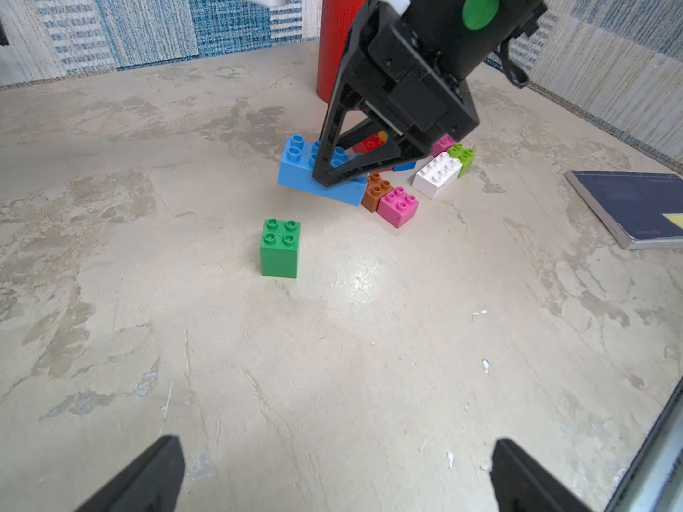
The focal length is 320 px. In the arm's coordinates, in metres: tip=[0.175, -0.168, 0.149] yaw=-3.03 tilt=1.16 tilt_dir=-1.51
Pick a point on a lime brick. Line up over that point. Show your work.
Lime brick: pixel (463, 158)
Going straight down, the gripper lands at: (317, 506)
Gap right in the picture ≈ 0.166 m
Gap up in the picture ≈ 0.337 m
Picture right, in the arm's axes = (cos(yaw), sin(yaw)) = (cos(-3.03), sin(-3.03)) = (-0.994, -0.111)
Picture up, in the arm's axes = (-sin(yaw), cos(yaw)) = (0.111, -0.994)
Move = gap right × picture right + gap up × picture up = 0.166 × (-0.994, -0.111) + 0.337 × (0.111, -0.994) = (-0.128, -0.353) m
Goal = tip + move = (0.175, -0.168) + (-0.128, -0.353) = (0.047, -0.521) m
Distance to move = √((-0.128)² + (-0.353)²) = 0.375 m
Lined up before the move (within 0.02 m)? 0.375 ≥ 0.02, so no
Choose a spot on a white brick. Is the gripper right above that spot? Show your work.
White brick: pixel (438, 175)
Going straight down, the gripper lands at: (317, 506)
Gap right in the picture ≈ 0.128 m
Gap up in the picture ≈ 0.304 m
Picture right, in the arm's axes = (cos(yaw), sin(yaw)) = (cos(-3.03), sin(-3.03)) = (-0.994, -0.111)
Picture up, in the arm's axes = (-sin(yaw), cos(yaw)) = (0.111, -0.994)
Move = gap right × picture right + gap up × picture up = 0.128 × (-0.994, -0.111) + 0.304 × (0.111, -0.994) = (-0.093, -0.316) m
Goal = tip + move = (0.175, -0.168) + (-0.093, -0.316) = (0.082, -0.484) m
Distance to move = √((-0.093)² + (-0.316)²) = 0.329 m
Lined up (within 0.02 m)? 0.329 ≥ 0.02, so no
